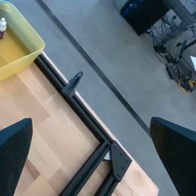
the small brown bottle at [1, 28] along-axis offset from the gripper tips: 28.0 centimeters
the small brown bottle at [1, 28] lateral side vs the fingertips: left
